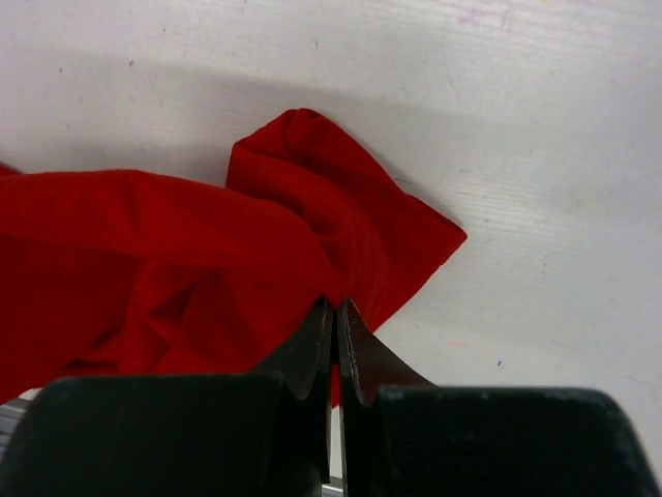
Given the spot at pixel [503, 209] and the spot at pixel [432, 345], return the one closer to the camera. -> spot at pixel [503, 209]
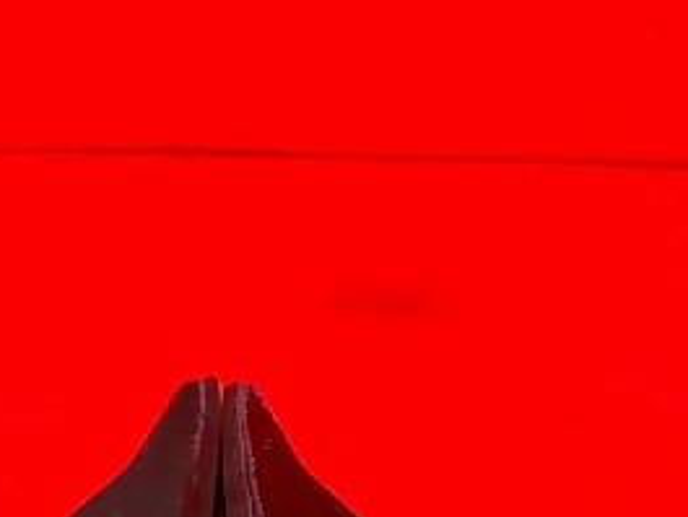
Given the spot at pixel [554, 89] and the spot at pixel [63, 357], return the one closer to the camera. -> spot at pixel [554, 89]
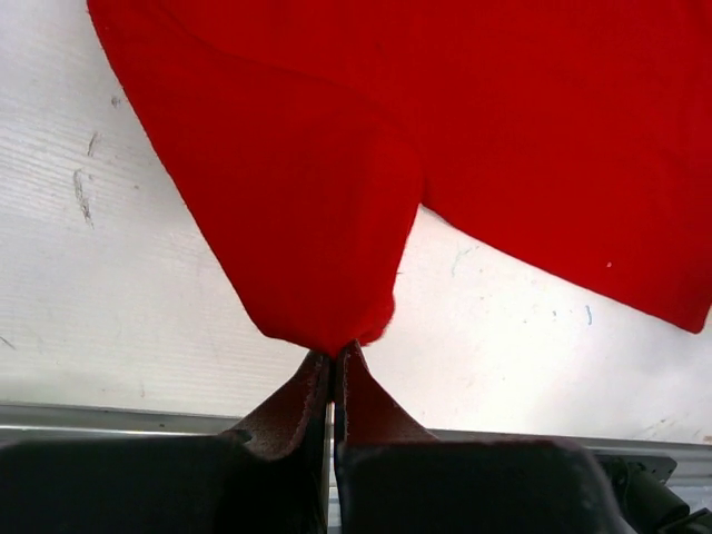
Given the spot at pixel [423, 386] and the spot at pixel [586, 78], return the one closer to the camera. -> spot at pixel [586, 78]
